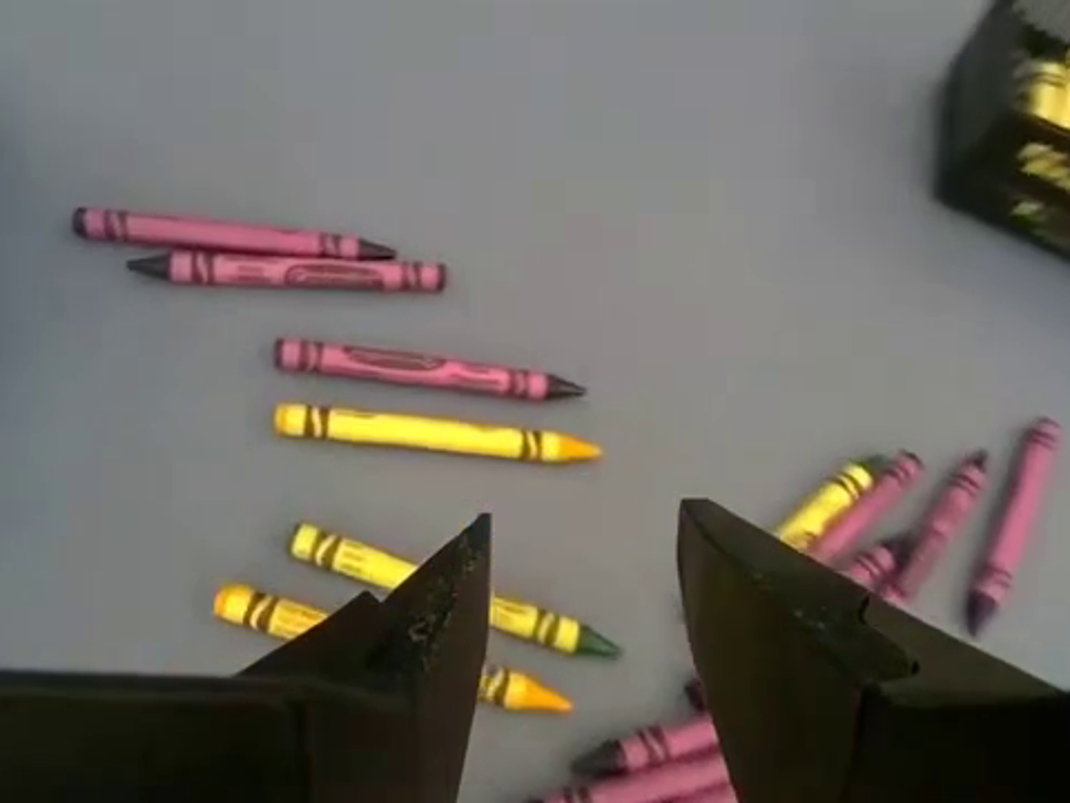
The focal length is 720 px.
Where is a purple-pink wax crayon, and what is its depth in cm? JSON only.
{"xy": [373, 364], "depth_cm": 20.8}
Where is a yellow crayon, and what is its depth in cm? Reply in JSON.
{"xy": [299, 420], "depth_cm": 19.6}
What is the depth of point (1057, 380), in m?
0.273
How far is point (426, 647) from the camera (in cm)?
6.3
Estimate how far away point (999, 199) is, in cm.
28.5
